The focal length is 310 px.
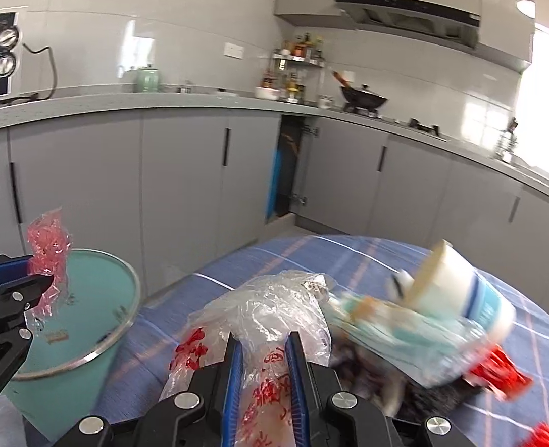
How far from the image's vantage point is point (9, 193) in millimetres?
514

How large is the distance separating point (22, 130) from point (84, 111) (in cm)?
15.8

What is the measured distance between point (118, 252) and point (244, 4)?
68.19 inches

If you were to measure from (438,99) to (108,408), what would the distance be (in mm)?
2322

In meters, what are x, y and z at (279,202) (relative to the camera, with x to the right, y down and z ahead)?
(0.032, -0.136, 1.967)

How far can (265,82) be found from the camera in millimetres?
2084

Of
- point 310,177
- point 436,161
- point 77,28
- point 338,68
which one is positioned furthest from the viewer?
point 338,68

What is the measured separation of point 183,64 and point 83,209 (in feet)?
3.702

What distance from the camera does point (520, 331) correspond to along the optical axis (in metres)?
0.298

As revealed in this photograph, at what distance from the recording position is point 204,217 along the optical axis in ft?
3.941

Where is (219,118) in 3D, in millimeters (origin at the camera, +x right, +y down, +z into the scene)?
(-194, -383, 1077)

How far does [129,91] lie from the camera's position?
127.0cm

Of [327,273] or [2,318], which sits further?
[327,273]

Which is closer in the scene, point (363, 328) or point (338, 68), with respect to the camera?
point (363, 328)

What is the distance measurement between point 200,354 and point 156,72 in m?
1.441

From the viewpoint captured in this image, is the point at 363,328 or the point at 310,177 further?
the point at 310,177

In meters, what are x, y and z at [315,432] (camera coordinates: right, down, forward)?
(0.011, 0.049, 0.062)

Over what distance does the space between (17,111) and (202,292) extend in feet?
1.932

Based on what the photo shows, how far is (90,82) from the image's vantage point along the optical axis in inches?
42.72

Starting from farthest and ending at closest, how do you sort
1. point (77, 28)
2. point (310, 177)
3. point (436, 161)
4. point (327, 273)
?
point (310, 177) → point (436, 161) → point (77, 28) → point (327, 273)

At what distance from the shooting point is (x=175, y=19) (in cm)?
131.5

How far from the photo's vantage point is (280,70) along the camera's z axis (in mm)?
2112

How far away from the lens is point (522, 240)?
131.5cm
